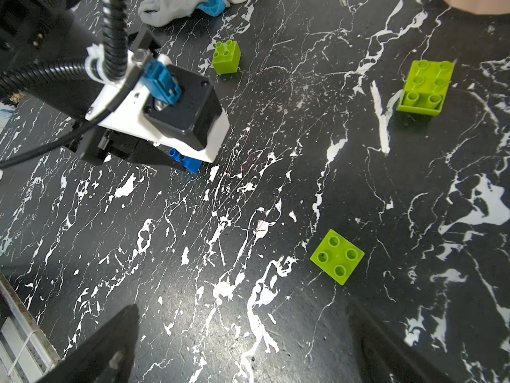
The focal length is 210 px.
If a cloth were dragged sideways across the view toward the left, which would be the final one it met, the lego seen at (226, 56) or the square lime brick seen at (337, 256)?

the lego

If you flipped this picture across its horizontal axis, on which side of the square lime brick seen at (337, 256) would the lego seen at (226, 56) be: right or left?

left

